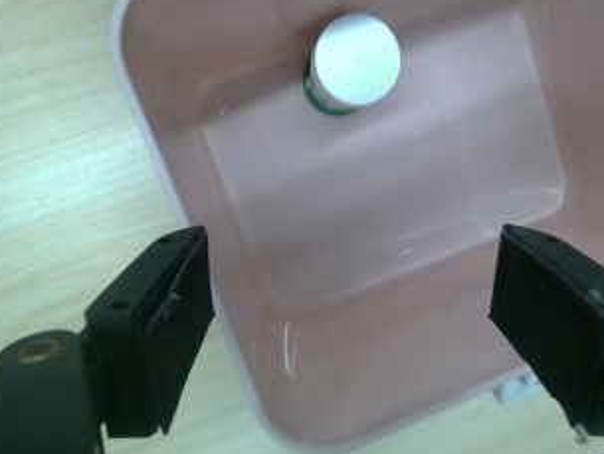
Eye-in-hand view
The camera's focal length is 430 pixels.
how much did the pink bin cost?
Can't tell the price of the bin from a photo.
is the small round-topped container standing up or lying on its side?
It's standing upright.
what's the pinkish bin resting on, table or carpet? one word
Table
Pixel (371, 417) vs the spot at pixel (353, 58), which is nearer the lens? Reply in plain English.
Pixel (371, 417) is nearer the lens.
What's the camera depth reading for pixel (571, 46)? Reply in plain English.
Around 237mm.
